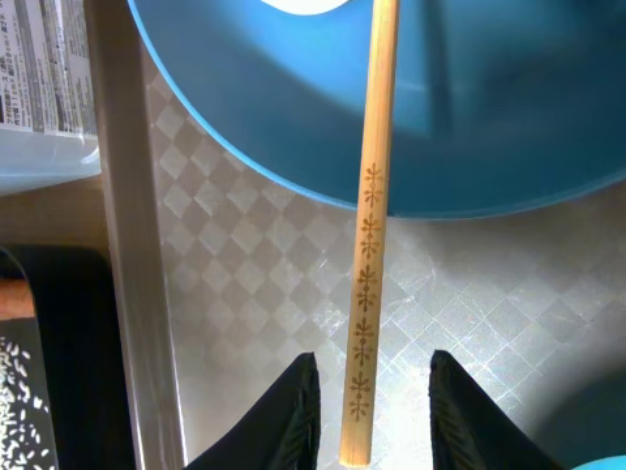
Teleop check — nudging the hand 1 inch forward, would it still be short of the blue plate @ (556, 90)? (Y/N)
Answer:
Y
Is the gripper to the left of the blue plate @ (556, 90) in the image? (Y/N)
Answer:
Y
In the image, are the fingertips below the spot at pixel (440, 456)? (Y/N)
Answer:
N
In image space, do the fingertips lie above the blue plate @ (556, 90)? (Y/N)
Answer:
N
